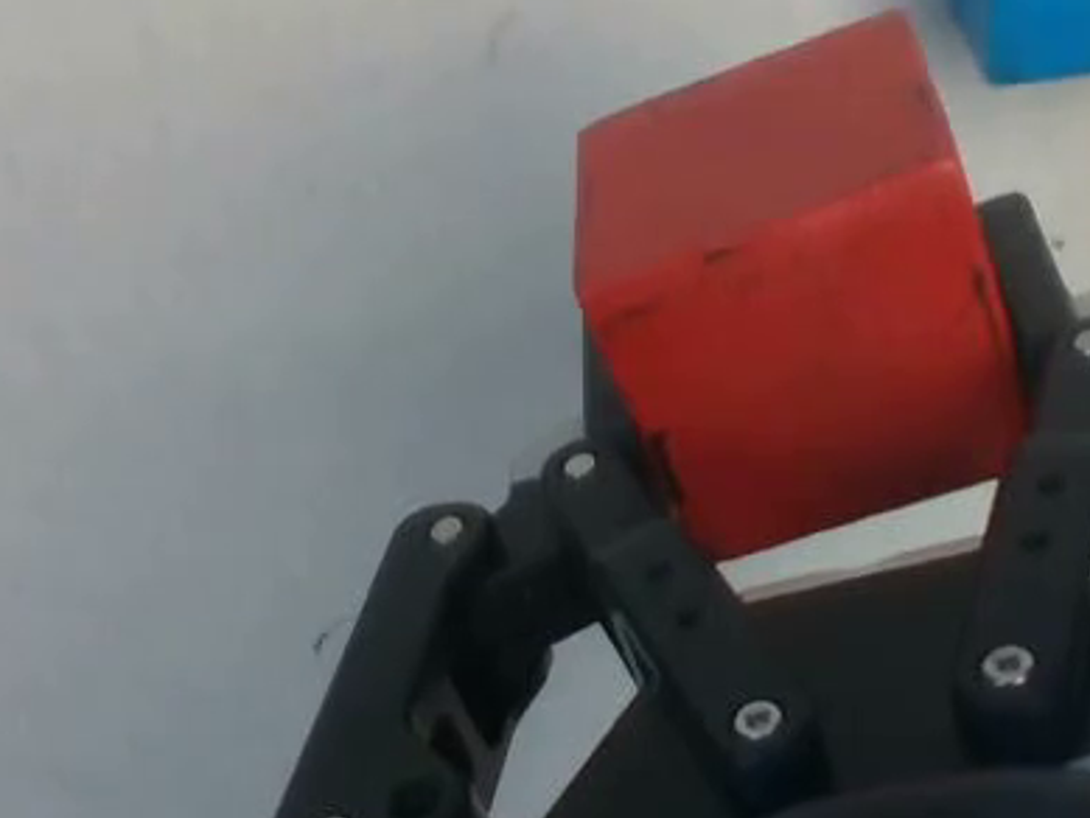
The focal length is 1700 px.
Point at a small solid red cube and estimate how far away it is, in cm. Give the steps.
Position in the image: (785, 273)
Endpoints: (605, 357), (979, 232)
Size in the image = sqrt((979 - 605)^2 + (357 - 232)^2) = 394 px
Physical size: about 4.3 cm
Distance = focal length * physical size / size in the image = 1700 * 4.3 / 394 = 18.6 cm
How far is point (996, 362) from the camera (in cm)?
19.4
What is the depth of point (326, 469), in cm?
44.0
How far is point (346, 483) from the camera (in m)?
0.442
